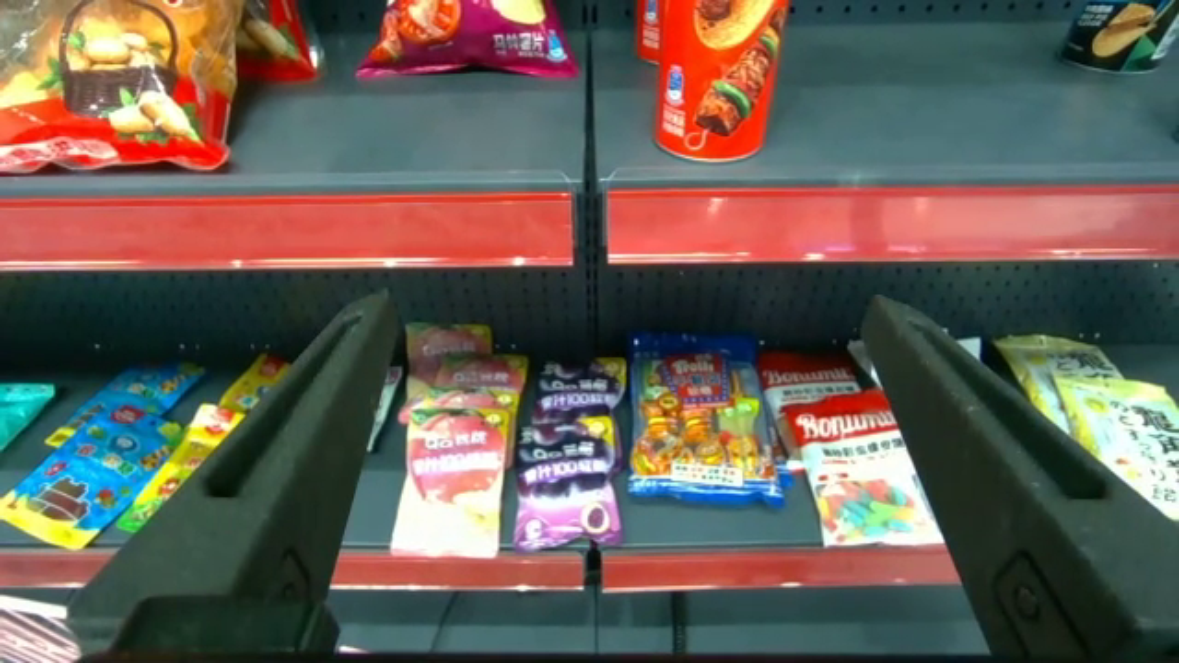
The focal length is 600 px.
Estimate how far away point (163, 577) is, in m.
0.066
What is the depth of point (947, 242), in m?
0.325
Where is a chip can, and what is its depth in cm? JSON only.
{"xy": [723, 34], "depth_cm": 29.9}
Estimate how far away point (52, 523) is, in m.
0.647
